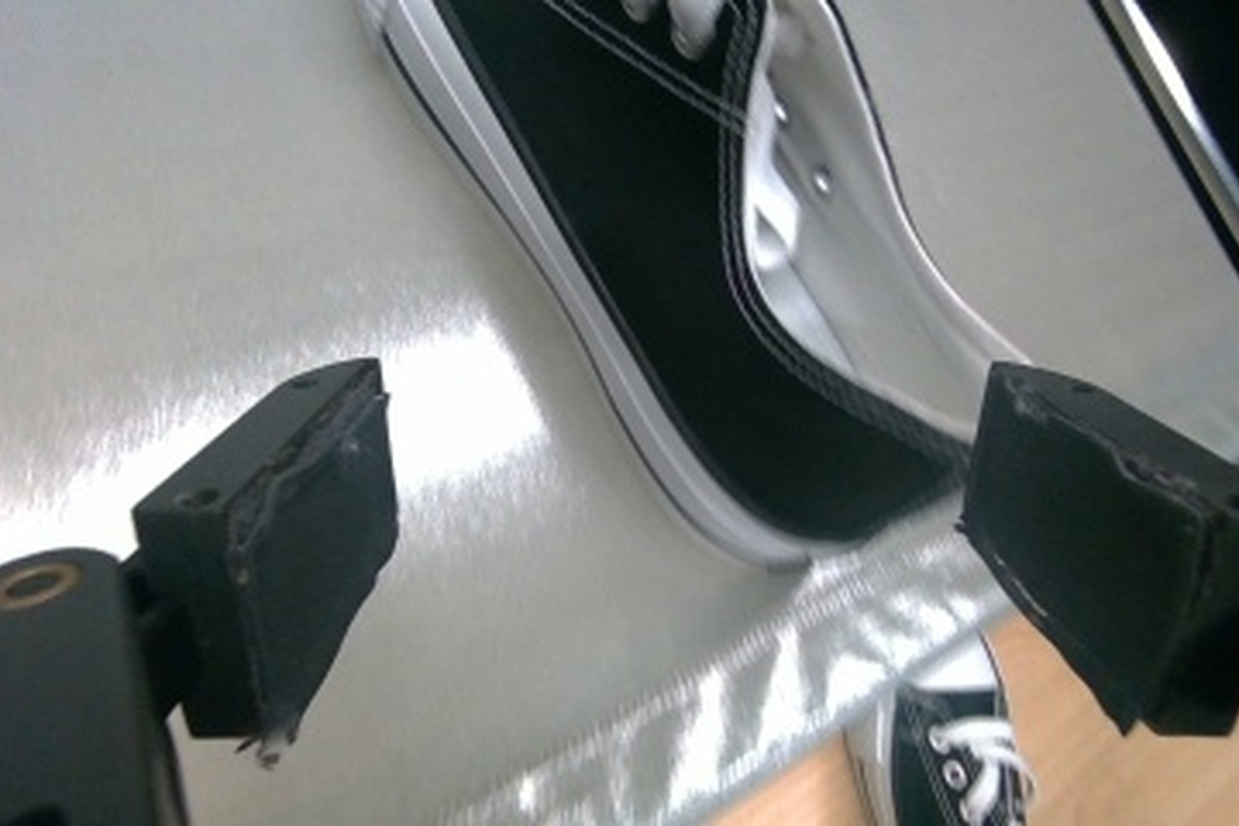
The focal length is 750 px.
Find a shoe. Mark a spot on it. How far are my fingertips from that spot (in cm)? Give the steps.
Where the fingertips would meet: pixel (669, 381), depth ≈ 10.8 cm
Shoe: pixel (944, 772), depth ≈ 35.1 cm
Forward = object depth - fingertip depth = 35.1 - 10.8 = 24.3 cm
Right of the fingertips ≈ 14.1 cm
Down from the fingertips ≈ 17.5 cm
Distance = √(forward² + right² + down²) = √(24.3² + 14.1² + 17.5²) = 33.1 cm
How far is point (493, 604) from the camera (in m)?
0.345
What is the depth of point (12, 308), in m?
0.304
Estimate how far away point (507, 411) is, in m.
0.367
